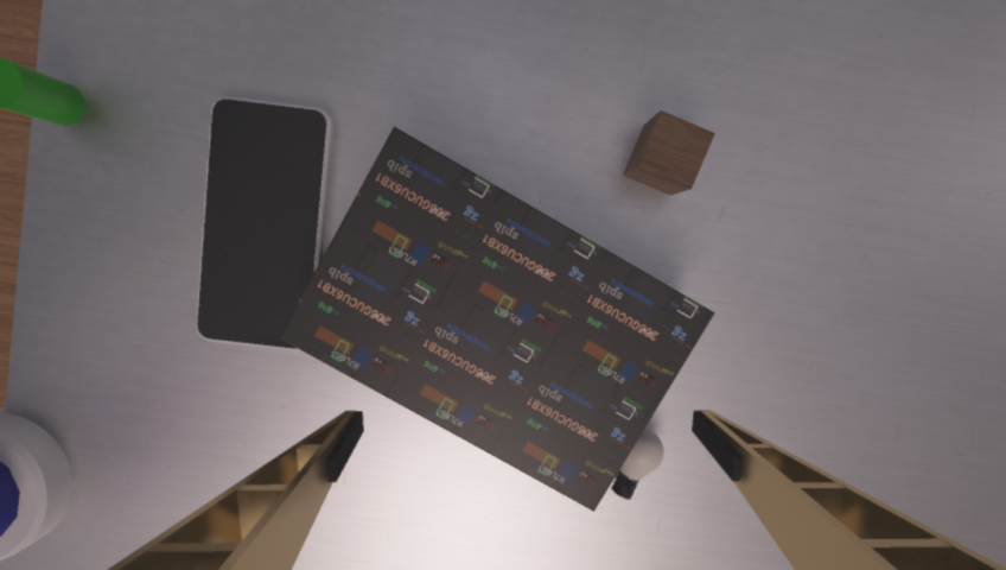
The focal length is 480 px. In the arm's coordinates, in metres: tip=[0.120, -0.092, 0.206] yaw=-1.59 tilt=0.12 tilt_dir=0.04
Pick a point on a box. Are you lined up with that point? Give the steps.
Box: pixel (495, 321)
Going straight down, the gripper lands at: (515, 345)
Error right in the image ~ -0.010 m
Error up in the image ~ 0.013 m
Image right, in the arm's axes = (cos(yaw), sin(yaw)) = (cos(-1.59), sin(-1.59)) = (-0.019, -1.000)
Image up, in the arm's axes = (-sin(yaw), cos(yaw)) = (1.000, -0.019)
Move = error right * image right + error up * image up = -0.010 * (-0.019, -1.000) + 0.013 * (1.000, -0.019) = (0.013, 0.010) m
New position = tip + move = (0.120, -0.092) + (0.013, 0.010) = (0.133, -0.082) m
Length of the move = sqrt(0.013**2 + 0.010**2) = 0.016 m
Lined up (within 0.02 m)? 0.016 < 0.02, so yes
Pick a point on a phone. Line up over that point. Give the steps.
Phone: pixel (261, 217)
Going straight down, the gripper lands at: (515, 345)
Error right in the image ~ -0.153 m
Error up in the image ~ 0.069 m
Image right, in the arm's axes = (cos(yaw), sin(yaw)) = (cos(-1.59), sin(-1.59)) = (-0.019, -1.000)
Image up, in the arm's axes = (-sin(yaw), cos(yaw)) = (1.000, -0.019)
Move = error right * image right + error up * image up = -0.153 * (-0.019, -1.000) + 0.069 * (1.000, -0.019) = (0.072, 0.152) m
New position = tip + move = (0.120, -0.092) + (0.072, 0.152) = (0.192, 0.060) m
Length of the move = sqrt(0.072**2 + 0.152**2) = 0.168 m
Lined up before the move (within 0.02 m)? 0.168 >= 0.02, so no
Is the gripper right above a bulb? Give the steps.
Bulb: pixel (638, 463)
Going straight down, the gripper lands at: (515, 345)
Error right in the image ~ 0.076 m
Error up in the image ~ -0.078 m
Image right, in the arm's axes = (cos(yaw), sin(yaw)) = (cos(-1.59), sin(-1.59)) = (-0.019, -1.000)
Image up, in the arm's axes = (-sin(yaw), cos(yaw)) = (1.000, -0.019)
Move = error right * image right + error up * image up = 0.076 * (-0.019, -1.000) + (-0.078) * (1.000, -0.019) = (-0.079, -0.075) m
New position = tip + move = (0.120, -0.092) + (-0.079, -0.075) = (0.041, -0.167) m
Length of the move = sqrt((-0.079)**2 + (-0.075)**2) = 0.109 m
Lined up (within 0.02 m)? 0.109 >= 0.02, so no
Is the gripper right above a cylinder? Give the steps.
Cylinder: pixel (39, 95)
Going straight down, the gripper lands at: (515, 345)
Error right in the image ~ -0.263 m
Error up in the image ~ 0.134 m
Image right, in the arm's axes = (cos(yaw), sin(yaw)) = (cos(-1.59), sin(-1.59)) = (-0.019, -1.000)
Image up, in the arm's axes = (-sin(yaw), cos(yaw)) = (1.000, -0.019)
Move = error right * image right + error up * image up = -0.263 * (-0.019, -1.000) + 0.134 * (1.000, -0.019) = (0.139, 0.260) m
New position = tip + move = (0.120, -0.092) + (0.139, 0.260) = (0.259, 0.168) m
Length of the move = sqrt(0.139**2 + 0.260**2) = 0.295 m
Lined up (within 0.02 m)? 0.295 >= 0.02, so no
